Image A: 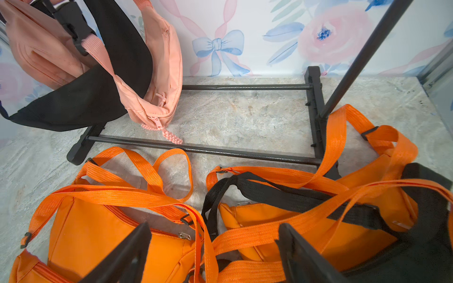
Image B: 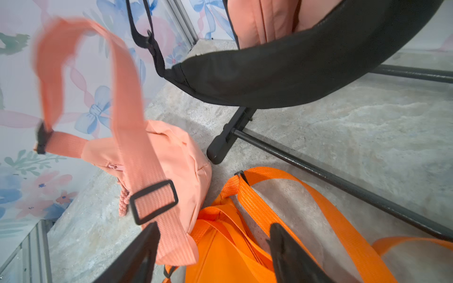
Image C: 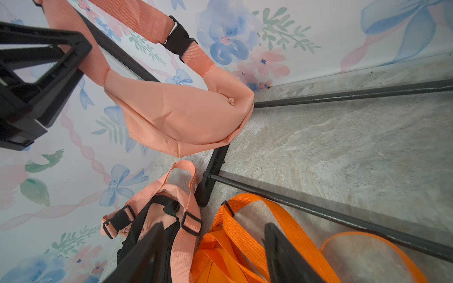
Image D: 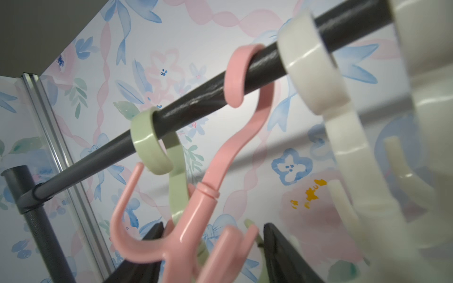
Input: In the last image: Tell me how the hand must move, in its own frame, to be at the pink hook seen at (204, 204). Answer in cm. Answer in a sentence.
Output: It needs 0.7 cm to the left, 2.9 cm up and 0.7 cm back.
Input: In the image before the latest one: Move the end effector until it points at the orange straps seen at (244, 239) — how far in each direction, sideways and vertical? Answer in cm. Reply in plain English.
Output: 4.2 cm to the right and 14.9 cm down in the tool frame.
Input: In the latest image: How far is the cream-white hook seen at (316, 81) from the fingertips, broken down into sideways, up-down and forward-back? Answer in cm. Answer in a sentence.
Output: 4.0 cm to the right, 8.0 cm up and 0.6 cm forward to get there.
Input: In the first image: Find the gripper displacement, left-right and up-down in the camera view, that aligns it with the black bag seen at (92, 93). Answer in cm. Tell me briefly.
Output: Approximately 23.9 cm to the left and 3.0 cm up.
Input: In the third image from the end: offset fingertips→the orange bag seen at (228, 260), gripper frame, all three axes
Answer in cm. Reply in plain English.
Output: 1.4 cm to the right, 14.0 cm down and 6.1 cm forward to reach the orange bag seen at (228, 260).
